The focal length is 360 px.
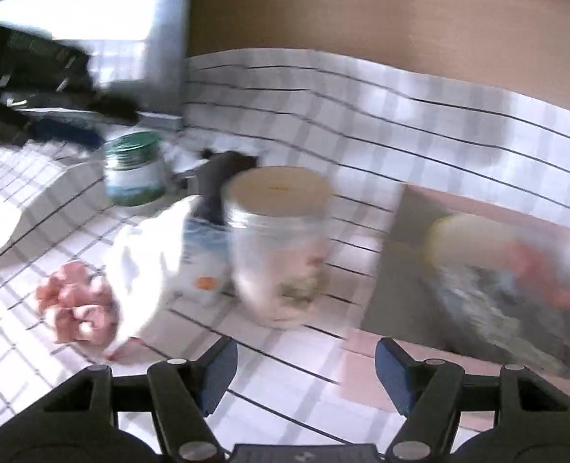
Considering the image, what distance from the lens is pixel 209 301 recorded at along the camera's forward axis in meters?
0.300

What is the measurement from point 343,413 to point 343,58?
0.343 m

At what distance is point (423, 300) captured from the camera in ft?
0.759

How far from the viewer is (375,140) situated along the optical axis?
0.420 meters

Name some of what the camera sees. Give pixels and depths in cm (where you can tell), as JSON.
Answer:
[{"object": "clear jar", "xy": [278, 247]}, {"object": "white tablecloth", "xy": [422, 126], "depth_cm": 37.4}, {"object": "white cloth", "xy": [145, 271], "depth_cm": 29.1}, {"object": "green-lidded jar", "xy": [136, 169], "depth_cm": 38.2}, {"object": "pink box", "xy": [485, 281], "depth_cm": 23.8}]

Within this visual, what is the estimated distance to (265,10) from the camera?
424 millimetres

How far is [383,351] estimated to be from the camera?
0.112 m

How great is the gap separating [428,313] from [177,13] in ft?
1.240

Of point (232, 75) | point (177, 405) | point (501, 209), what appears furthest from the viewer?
point (232, 75)

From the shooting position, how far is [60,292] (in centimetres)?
26.9

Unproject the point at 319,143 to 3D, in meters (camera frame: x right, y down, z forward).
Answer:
(0.040, -0.107, 0.432)

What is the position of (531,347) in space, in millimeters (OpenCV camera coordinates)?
(172, 77, 201)

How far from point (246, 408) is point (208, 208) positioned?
20.1 centimetres

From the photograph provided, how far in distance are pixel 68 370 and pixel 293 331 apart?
188 millimetres

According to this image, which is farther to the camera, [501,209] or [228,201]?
[501,209]

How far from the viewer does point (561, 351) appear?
0.194 m

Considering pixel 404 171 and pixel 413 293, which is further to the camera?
pixel 404 171

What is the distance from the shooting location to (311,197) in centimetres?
24.4
